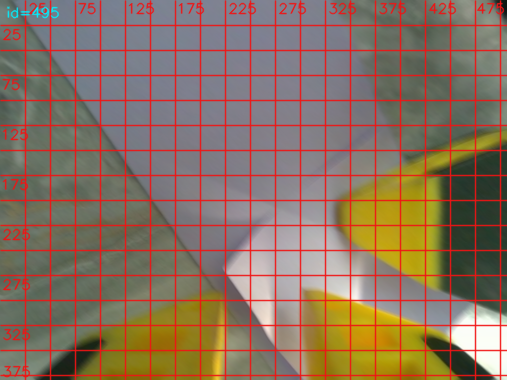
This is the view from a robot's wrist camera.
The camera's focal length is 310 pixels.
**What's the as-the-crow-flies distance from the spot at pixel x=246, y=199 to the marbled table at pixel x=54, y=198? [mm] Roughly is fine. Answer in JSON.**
{"answer_mm": 58}

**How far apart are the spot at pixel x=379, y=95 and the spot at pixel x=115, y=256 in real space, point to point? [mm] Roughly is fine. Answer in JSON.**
{"answer_mm": 120}

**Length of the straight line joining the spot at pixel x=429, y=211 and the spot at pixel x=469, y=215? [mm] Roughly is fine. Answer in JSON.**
{"answer_mm": 10}

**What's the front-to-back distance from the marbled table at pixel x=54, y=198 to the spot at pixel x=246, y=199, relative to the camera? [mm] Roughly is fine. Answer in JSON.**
{"answer_mm": 23}

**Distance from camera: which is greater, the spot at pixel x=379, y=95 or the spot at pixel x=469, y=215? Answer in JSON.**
{"answer": "spot at pixel x=379, y=95"}

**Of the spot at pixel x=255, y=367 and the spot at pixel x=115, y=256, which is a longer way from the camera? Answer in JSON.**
{"answer": "spot at pixel x=255, y=367"}

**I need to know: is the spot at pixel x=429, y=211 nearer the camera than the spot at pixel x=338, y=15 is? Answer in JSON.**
{"answer": true}

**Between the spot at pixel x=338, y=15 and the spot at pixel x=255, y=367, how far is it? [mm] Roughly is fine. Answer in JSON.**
{"answer_mm": 139}

